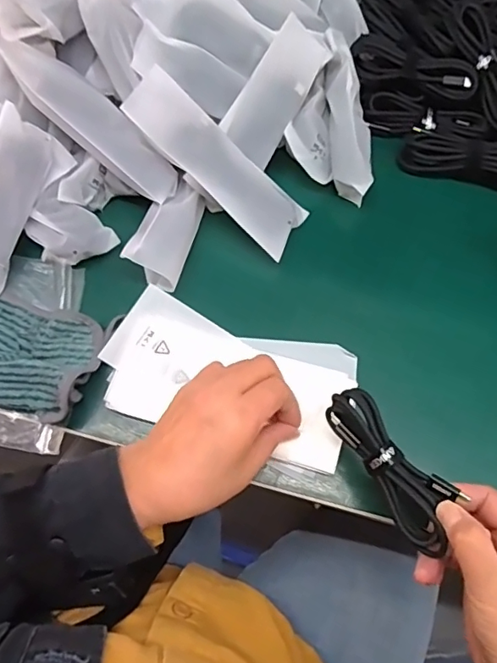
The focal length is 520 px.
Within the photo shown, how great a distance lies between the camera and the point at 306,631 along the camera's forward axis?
0.425 meters

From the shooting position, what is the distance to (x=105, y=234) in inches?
16.73

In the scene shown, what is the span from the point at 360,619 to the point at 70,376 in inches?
12.62

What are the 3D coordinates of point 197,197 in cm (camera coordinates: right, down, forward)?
(-4.1, -10.8, 42.9)

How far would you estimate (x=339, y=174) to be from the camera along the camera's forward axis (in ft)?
1.436

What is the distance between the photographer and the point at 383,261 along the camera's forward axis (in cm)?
44.1

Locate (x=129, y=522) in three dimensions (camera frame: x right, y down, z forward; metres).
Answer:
(-0.070, 0.112, 0.300)

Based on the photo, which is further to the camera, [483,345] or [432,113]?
[432,113]

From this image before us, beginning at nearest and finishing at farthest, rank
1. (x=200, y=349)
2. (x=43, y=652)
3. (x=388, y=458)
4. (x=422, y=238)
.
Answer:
(x=43, y=652), (x=388, y=458), (x=200, y=349), (x=422, y=238)

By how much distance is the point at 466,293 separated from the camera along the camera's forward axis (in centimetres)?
42.7

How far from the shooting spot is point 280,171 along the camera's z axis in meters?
0.454

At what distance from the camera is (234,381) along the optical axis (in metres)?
0.329

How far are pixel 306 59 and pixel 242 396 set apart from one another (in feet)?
0.915

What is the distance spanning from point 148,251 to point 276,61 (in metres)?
0.177

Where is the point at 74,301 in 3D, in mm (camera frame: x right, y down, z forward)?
(-136, -23, 413)

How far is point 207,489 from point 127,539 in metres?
0.055

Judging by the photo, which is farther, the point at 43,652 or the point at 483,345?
the point at 483,345

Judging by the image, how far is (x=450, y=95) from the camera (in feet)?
1.500

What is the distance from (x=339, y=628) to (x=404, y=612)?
72 millimetres

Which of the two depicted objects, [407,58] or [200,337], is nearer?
[200,337]

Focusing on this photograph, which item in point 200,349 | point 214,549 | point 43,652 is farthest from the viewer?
point 214,549

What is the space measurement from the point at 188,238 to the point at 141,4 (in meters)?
0.175

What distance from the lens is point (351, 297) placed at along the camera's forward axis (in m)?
0.431
